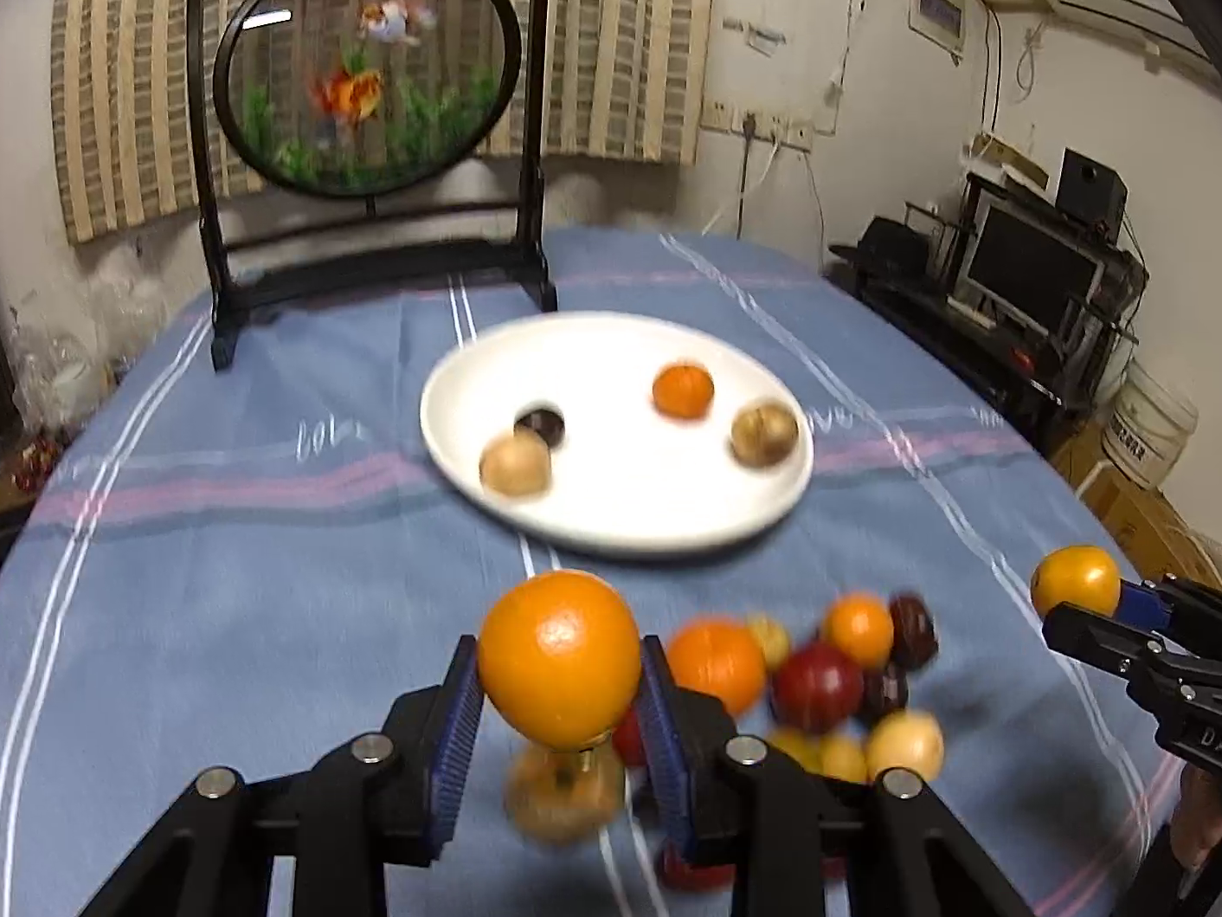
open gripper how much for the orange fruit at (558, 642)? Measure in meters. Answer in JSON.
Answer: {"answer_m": 0.035}
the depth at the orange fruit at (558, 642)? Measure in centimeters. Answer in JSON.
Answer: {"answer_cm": 9.9}
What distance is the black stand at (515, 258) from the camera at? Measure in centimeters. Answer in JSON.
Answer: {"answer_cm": 53.2}
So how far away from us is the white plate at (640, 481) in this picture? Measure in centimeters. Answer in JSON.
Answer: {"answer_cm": 32.2}
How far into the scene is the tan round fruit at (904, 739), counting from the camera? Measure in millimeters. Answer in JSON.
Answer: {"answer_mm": 171}
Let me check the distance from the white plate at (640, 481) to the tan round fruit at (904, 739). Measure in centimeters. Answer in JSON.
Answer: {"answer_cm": 21.0}
